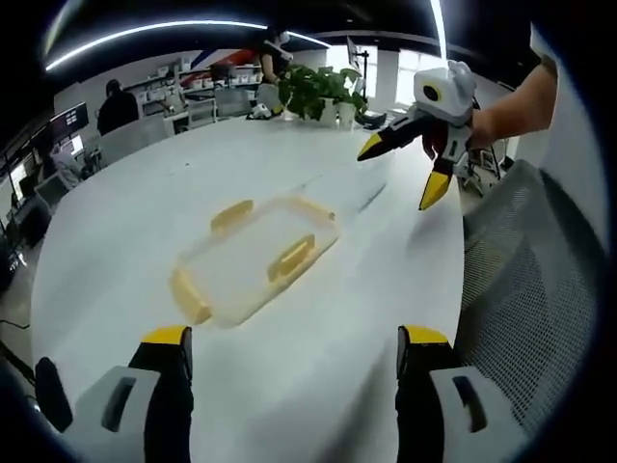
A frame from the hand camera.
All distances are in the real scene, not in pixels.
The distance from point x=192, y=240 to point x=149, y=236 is 82 millimetres.
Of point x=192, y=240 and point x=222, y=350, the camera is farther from point x=192, y=240.
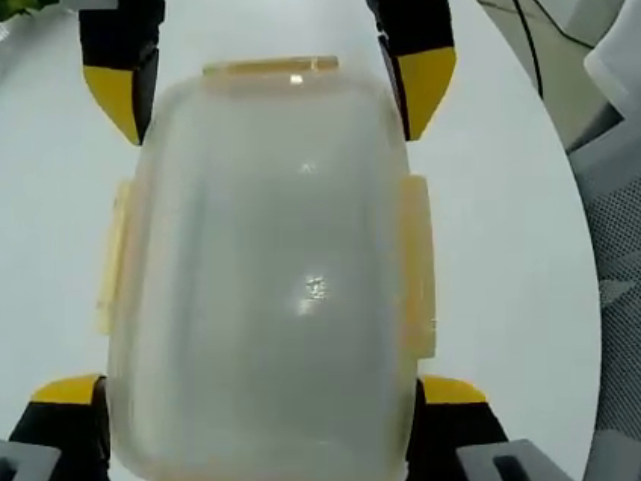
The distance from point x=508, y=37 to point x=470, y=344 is 1947 millimetres.
